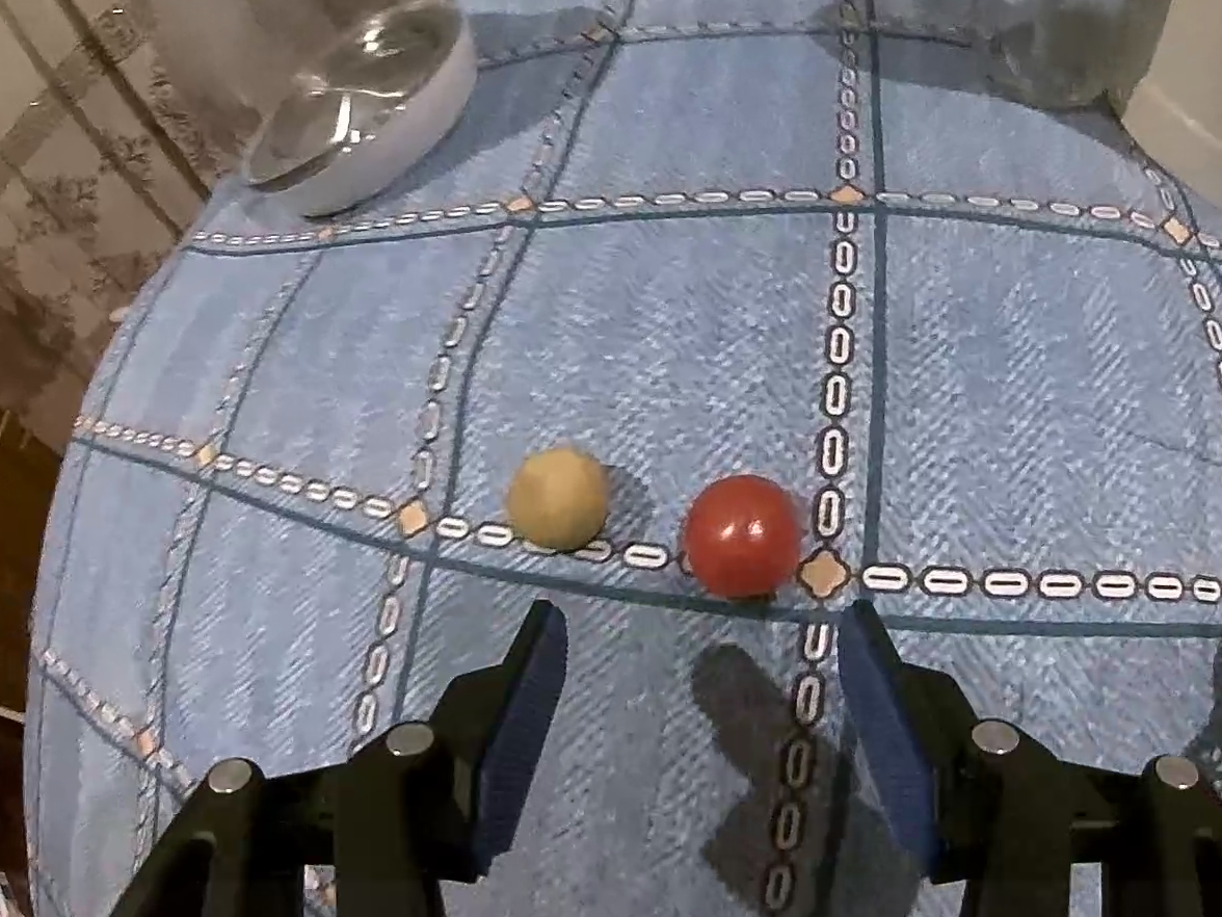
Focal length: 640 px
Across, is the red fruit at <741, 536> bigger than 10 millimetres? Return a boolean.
true
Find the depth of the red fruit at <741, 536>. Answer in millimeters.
approximately 145 millimetres
